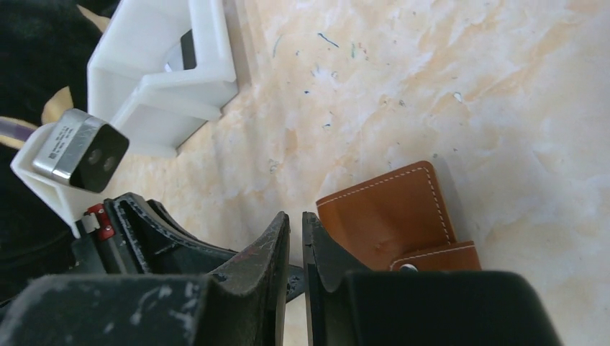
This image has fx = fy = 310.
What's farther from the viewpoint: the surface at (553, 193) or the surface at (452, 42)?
It's the surface at (452, 42).

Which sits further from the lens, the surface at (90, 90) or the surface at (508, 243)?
Farther: the surface at (90, 90)

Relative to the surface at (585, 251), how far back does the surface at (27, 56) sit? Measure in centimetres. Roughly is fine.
Depth difference is 30cm.

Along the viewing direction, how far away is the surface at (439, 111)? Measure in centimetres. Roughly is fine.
That's 16cm.

